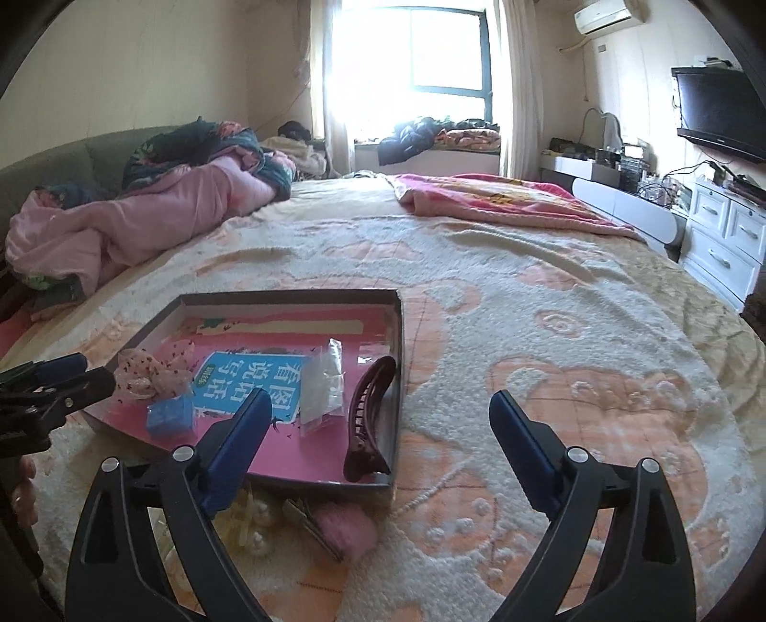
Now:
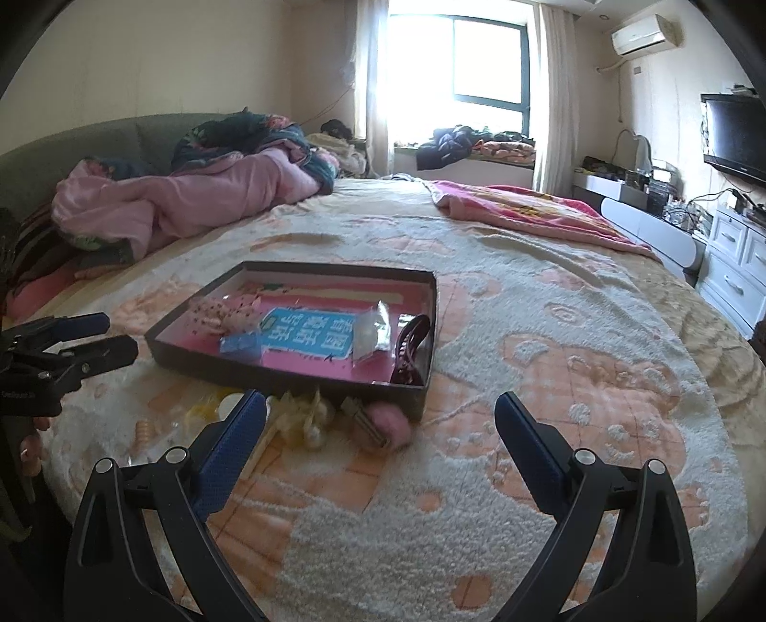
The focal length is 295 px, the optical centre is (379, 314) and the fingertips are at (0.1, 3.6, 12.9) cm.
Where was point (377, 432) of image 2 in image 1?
[331, 548]
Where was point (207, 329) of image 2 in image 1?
[132, 396]
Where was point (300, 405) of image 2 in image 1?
[233, 506]
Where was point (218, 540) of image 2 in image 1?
out of view
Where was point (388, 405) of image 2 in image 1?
[342, 510]
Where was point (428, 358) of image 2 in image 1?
[395, 414]
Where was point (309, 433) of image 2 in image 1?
[248, 542]
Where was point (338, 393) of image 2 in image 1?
[276, 490]
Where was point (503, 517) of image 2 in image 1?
out of view
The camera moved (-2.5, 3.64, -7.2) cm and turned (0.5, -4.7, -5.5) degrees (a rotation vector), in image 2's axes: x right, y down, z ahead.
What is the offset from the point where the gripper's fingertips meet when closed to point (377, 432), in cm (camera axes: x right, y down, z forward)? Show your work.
Same point in image 1: (331, 548)
Lens distortion: too large to triangulate
Depth by eye ≈ 18.5 cm
Right of the camera ≈ -0.1 cm
Down from the camera ≈ 7.9 cm
From the fingertips = (right, down, depth) - fingertips = (-0.1, 7.9, 18.5) - (0.1, 3.6, 12.9) = (-0.2, 4.3, 5.6) cm
Between the fingers? no
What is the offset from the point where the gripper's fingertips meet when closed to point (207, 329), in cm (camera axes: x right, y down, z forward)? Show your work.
Same point in image 1: (132, 396)
Lens distortion: too large to triangulate
Depth by eye ≈ 26.8 cm
Right of the camera ≈ -17.9 cm
Down from the camera ≈ 1.6 cm
From the fingertips = (right, down, depth) - fingertips = (-17.9, 1.6, 26.8) - (0.1, 3.6, 12.9) = (-18.0, -2.0, 13.9) cm
Between the fingers? no
